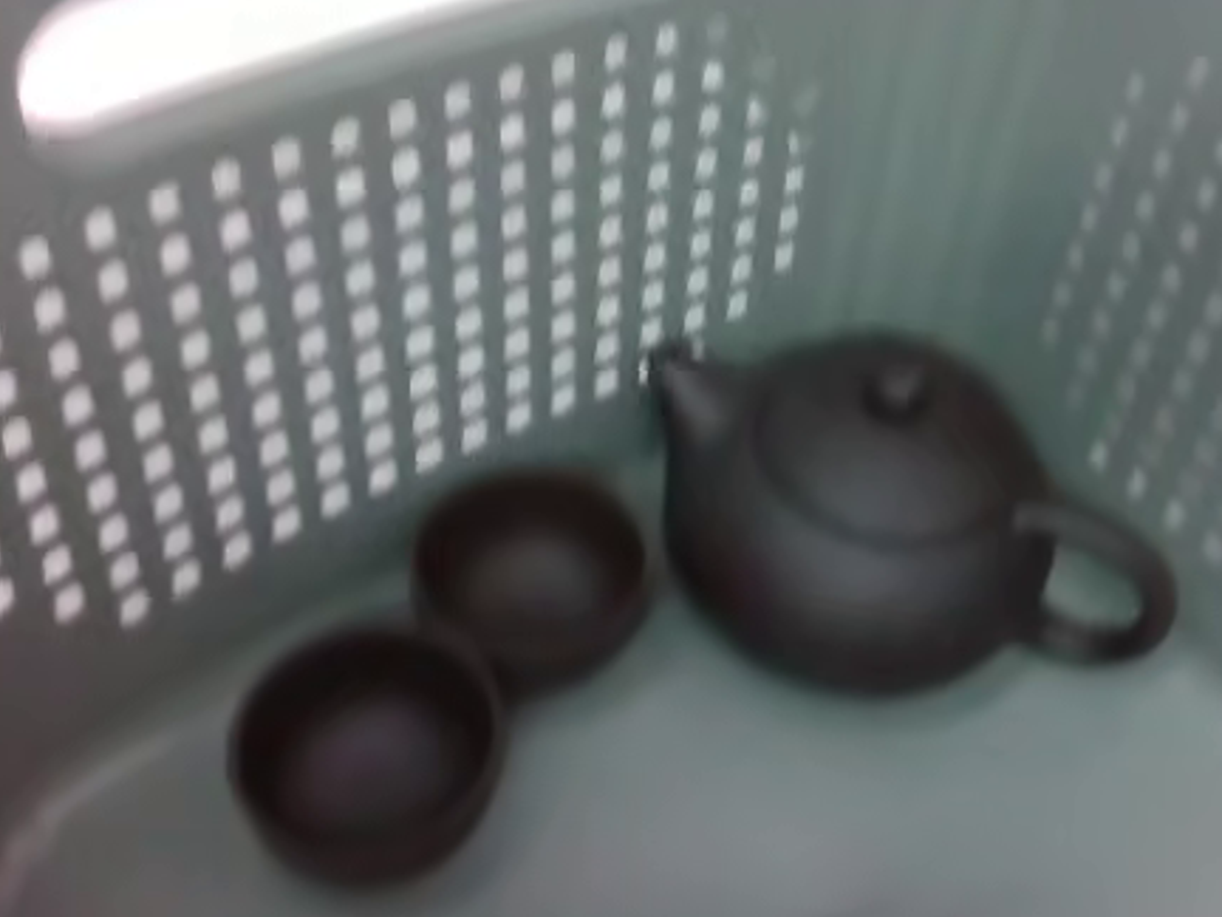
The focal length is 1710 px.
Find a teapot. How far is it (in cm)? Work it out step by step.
Pixel: (869, 525)
Edge pixels: (667, 523), (1085, 503)
Apparent span = √((1085 - 667)² + (523 - 503)²) = 418 px
Actual span ≈ 8.8 cm
Depth = focal length · actual span / apparent span = 1710 · 8.8 / 418 = 36.0 cm
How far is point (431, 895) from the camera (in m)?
0.320
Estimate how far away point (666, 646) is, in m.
0.361
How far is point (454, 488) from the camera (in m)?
0.354
